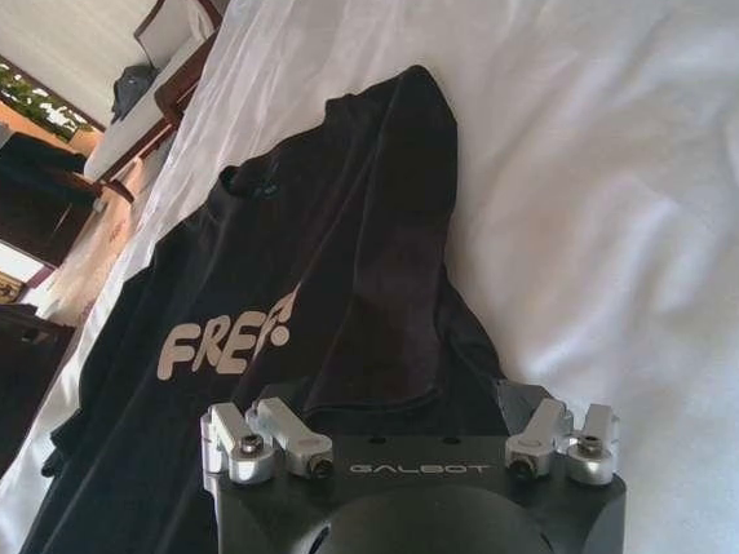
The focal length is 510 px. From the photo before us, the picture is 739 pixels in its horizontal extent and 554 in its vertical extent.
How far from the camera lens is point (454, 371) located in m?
0.245

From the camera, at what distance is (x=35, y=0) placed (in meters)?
3.302

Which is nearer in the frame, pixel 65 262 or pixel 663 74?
pixel 663 74

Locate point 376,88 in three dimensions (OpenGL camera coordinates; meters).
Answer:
(0.006, 0.162, -0.433)

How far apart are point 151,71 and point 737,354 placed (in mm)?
3963

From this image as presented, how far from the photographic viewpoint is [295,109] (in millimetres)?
562

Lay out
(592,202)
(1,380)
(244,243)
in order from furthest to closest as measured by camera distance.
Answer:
1. (1,380)
2. (244,243)
3. (592,202)

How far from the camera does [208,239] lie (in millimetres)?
511

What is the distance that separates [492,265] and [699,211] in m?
0.097

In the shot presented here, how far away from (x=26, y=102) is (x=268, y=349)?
18.838ft

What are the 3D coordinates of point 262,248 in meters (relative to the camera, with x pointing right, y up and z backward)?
(-0.093, 0.025, -0.443)

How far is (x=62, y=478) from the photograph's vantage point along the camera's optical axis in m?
0.434

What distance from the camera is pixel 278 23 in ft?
2.519

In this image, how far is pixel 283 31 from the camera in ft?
2.387

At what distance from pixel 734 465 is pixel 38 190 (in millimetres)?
5171

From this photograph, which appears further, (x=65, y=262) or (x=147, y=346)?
(x=65, y=262)

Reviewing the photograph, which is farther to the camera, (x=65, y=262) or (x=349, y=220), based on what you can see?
(x=65, y=262)

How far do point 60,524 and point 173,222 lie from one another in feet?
1.192

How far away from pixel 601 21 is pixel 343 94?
0.254 meters

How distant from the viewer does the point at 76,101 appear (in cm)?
388.2

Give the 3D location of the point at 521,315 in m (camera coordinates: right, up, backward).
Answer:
(0.074, -0.019, -0.245)

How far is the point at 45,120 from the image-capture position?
4974 mm

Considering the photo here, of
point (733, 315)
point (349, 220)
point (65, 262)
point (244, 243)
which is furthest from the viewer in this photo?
point (65, 262)
